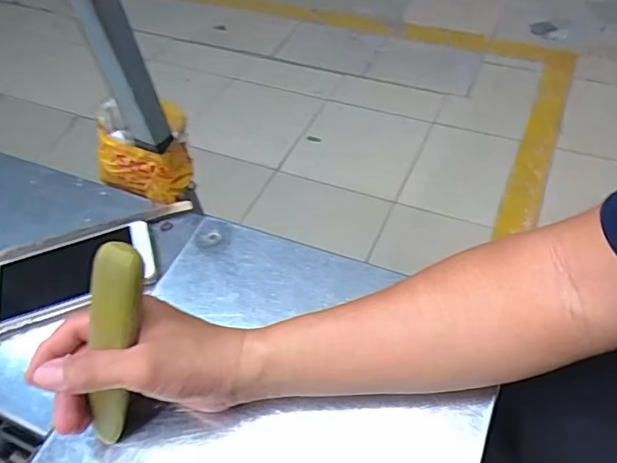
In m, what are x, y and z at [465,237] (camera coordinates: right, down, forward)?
(0.460, 0.016, 1.471)

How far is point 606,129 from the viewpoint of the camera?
176.3 cm

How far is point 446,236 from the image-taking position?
146.2 cm

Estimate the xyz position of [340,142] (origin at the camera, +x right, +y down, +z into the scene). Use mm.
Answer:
(108, -293, 1689)

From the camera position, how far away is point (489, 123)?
1898 mm

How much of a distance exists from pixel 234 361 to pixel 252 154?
1.394 m

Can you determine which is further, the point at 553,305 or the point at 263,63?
the point at 263,63

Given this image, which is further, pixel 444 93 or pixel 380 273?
pixel 444 93

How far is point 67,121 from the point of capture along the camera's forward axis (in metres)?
1.741

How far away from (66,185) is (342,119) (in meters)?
1.318

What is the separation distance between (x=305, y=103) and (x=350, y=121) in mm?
190

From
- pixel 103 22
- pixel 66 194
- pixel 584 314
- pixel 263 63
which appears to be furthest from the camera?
pixel 263 63

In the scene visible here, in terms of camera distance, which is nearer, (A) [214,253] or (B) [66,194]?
(A) [214,253]

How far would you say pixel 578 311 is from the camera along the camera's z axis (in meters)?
0.311

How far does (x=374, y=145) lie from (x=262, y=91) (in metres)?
0.498

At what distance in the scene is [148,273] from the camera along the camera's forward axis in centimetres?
47.2

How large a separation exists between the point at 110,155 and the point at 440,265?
1.268 feet

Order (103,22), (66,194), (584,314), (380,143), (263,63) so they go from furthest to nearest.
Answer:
(263,63)
(380,143)
(66,194)
(103,22)
(584,314)

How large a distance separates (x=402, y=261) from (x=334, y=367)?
1.132 meters

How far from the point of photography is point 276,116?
184.7 centimetres

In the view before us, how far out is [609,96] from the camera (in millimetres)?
1715

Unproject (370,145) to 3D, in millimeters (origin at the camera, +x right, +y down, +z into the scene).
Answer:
(208, -284, 1684)

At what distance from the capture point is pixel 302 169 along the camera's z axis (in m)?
1.605
